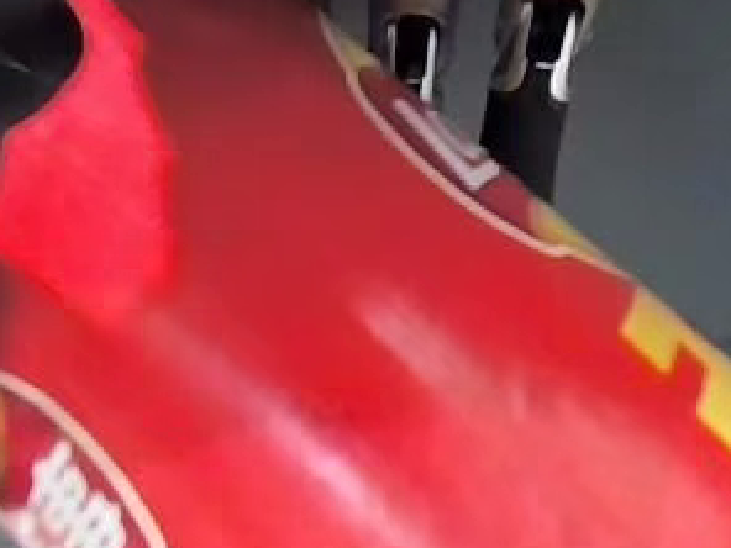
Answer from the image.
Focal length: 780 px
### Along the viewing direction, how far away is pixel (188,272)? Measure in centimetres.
about 7.6 cm

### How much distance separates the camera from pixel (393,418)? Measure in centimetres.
about 7.4 cm

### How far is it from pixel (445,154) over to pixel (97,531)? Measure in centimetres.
about 5.5 cm

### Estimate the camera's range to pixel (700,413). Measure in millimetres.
about 82 mm

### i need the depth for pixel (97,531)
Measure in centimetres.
about 7.7 cm

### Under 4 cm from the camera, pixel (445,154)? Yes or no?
no

